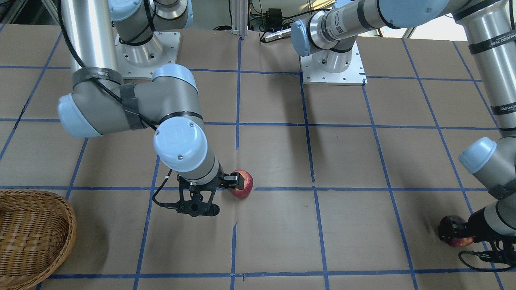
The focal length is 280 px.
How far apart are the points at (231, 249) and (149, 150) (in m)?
0.414
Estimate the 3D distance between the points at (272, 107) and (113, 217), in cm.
61.3
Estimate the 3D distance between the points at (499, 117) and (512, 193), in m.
0.186
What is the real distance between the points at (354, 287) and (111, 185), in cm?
74.3
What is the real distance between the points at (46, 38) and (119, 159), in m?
0.694
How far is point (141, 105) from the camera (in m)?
0.461
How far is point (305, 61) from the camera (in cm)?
111.3
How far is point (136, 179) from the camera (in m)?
0.853
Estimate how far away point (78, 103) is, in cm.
44.9
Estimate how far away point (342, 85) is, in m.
1.083
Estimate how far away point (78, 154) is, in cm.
88.4
